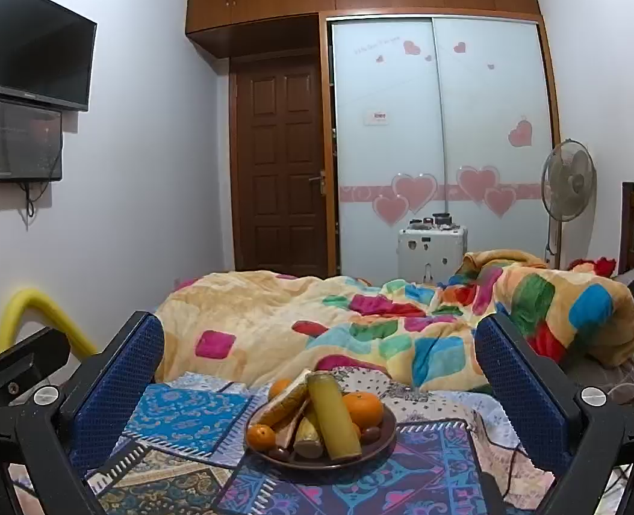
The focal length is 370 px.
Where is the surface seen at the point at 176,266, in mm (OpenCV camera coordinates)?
(-937, 73, 2381)

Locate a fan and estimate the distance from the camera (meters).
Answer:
(566, 177), 1.561 meters

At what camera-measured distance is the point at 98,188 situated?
1581 millimetres

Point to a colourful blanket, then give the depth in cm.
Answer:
(389, 321), 97.1 cm

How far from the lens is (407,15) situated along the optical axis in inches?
78.06

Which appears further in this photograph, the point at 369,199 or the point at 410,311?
the point at 369,199

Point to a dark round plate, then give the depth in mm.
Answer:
[386,441], 404 mm

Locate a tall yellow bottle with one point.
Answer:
[336,423]

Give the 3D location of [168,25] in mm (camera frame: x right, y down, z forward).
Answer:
(-1018, -1535, 2010)

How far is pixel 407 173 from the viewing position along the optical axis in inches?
87.55

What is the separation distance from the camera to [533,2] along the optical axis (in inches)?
70.43

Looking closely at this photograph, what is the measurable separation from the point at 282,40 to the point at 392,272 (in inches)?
75.99

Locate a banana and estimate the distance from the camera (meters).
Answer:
[283, 408], 0.428 meters

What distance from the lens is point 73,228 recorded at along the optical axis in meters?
1.41

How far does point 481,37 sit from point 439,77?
1.453 feet

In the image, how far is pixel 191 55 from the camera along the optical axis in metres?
2.38

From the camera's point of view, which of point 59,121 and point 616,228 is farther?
point 616,228

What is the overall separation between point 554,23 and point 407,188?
152.0cm

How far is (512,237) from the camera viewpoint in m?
2.14

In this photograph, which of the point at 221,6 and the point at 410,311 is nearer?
the point at 410,311

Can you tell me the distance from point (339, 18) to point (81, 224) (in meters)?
1.98

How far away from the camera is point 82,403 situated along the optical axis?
7.5 cm
